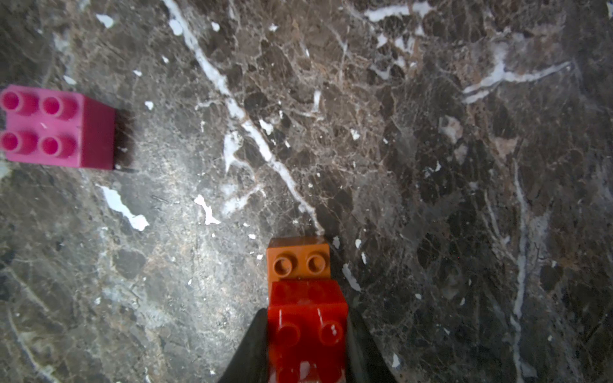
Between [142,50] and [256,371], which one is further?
[142,50]

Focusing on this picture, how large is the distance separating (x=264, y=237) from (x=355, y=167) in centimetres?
6.6

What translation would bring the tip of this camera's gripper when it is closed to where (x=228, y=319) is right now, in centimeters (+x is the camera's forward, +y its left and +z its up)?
(3.2, 4.5, -1.7)

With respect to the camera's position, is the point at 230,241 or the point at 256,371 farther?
the point at 230,241

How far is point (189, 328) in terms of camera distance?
126 mm

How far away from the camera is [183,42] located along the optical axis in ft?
0.382

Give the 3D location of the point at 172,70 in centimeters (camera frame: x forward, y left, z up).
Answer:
(11.7, 7.1, 6.4)

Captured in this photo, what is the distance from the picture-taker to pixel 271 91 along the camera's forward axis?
0.397 feet

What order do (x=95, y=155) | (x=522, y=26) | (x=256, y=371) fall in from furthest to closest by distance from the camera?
(x=522, y=26), (x=95, y=155), (x=256, y=371)

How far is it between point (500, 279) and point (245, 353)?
0.523ft

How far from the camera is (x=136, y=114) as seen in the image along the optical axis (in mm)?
117

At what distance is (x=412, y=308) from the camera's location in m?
0.134

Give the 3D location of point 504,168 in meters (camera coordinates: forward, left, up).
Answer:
(0.133, -0.125, 0.016)

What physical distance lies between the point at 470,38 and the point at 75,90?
224 millimetres

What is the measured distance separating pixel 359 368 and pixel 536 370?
0.559 feet

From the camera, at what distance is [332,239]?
12.8cm

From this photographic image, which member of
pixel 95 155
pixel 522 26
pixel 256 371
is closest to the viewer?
pixel 256 371

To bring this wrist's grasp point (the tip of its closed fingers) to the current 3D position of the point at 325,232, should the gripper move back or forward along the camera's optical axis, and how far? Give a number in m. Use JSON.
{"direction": "forward", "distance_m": 0.033}

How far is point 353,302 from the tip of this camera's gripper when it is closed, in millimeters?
48

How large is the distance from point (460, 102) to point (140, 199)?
19.3 cm

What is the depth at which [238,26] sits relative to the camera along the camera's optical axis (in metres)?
0.118

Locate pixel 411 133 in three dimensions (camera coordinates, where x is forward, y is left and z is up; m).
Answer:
(0.128, -0.064, 0.035)

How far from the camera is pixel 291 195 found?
0.410 ft

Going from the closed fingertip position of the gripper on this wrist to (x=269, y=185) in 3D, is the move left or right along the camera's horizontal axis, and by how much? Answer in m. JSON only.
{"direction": "left", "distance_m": 0.020}

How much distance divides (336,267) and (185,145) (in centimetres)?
10.9

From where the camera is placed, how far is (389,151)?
5.02 inches
